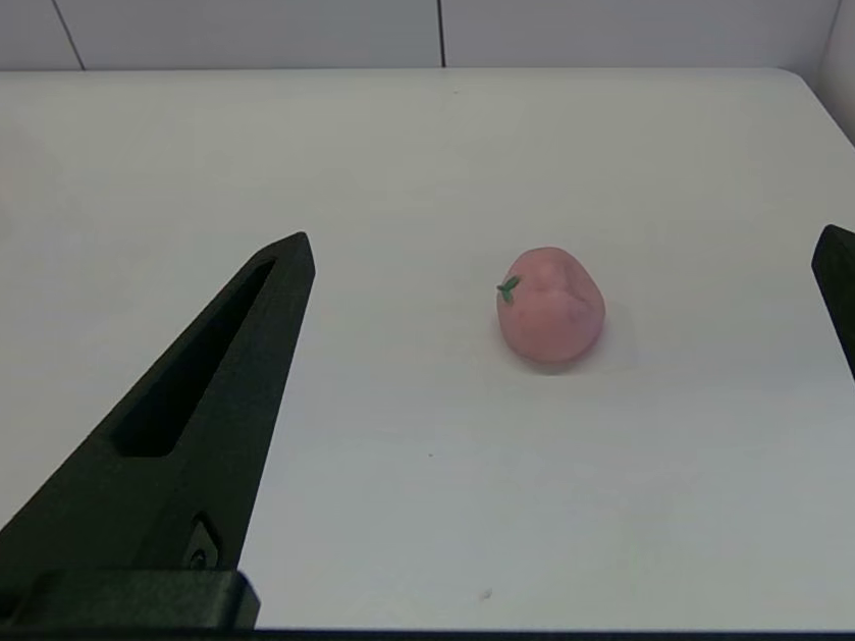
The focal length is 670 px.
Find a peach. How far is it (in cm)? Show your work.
Location: (552, 306)
Edges: (520, 356), (580, 263)
Size in the image = sqrt((580 - 520)**2 + (356 - 263)**2) = 111 px
Actual size ~ 7.8 cm
Distance = focal length * actual size / size in the image = 670 * 7.8 / 111 = 47.1 cm
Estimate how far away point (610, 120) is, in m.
0.716
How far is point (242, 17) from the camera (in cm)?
78.0
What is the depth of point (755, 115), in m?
0.728
